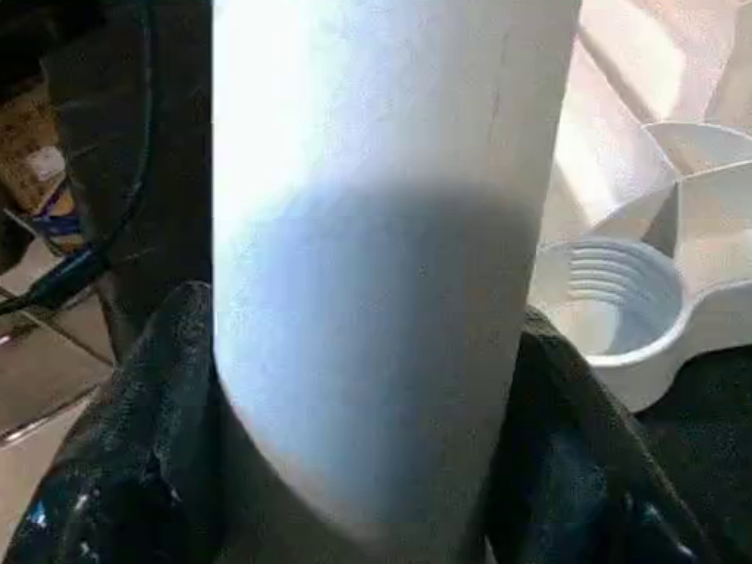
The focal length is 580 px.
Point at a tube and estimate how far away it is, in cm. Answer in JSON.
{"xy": [394, 47], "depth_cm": 5.8}
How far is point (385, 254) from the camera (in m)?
0.063
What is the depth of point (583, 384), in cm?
7.4
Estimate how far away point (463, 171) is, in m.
0.062
